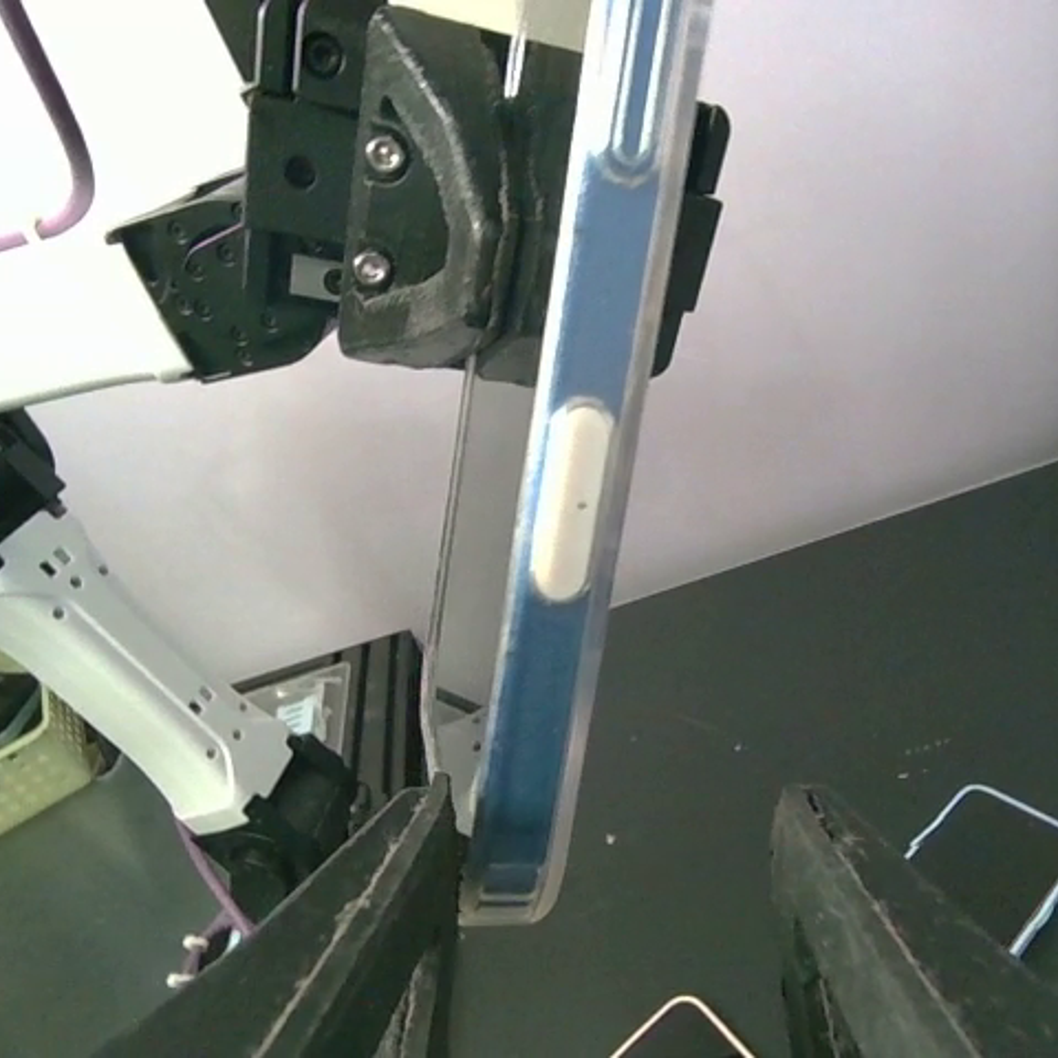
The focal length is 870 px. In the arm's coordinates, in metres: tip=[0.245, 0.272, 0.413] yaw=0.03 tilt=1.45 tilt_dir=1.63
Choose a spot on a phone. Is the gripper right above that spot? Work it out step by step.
Phone: pixel (571, 488)
Where the gripper would land: (620, 831)
Gap right in the image ≈ 0.004 m
Gap up in the image ≈ 0.009 m
Image right, in the arm's axes = (cos(yaw), sin(yaw)) = (cos(0.03), sin(0.03)) = (1.000, 0.030)
Image up, in the arm's axes = (-sin(yaw), cos(yaw)) = (-0.030, 1.000)
Move = gap right · image right + gap up · image up = 0.004 · (1.000, 0.030) + 0.009 · (-0.030, 1.000) = (0.004, 0.009) m
Goal = tip + move = (0.245, 0.272) + (0.004, 0.009) = (0.249, 0.281) m
Distance to move = √(0.004² + 0.009²) = 0.010 m
Lined up (within 0.02 m)? 0.010 < 0.02, so yes
